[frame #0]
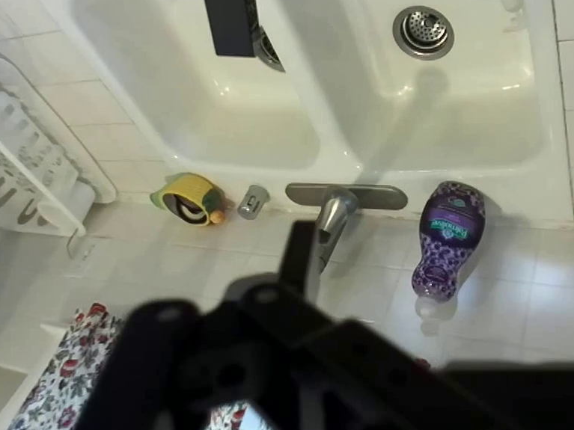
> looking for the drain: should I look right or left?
Right.
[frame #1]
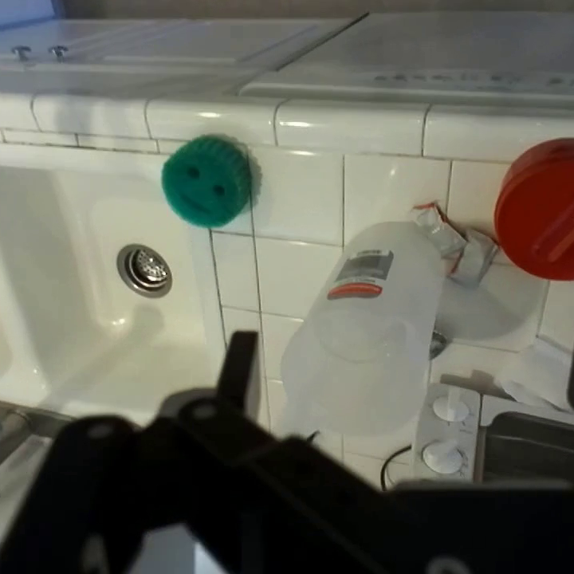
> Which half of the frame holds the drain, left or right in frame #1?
Left.
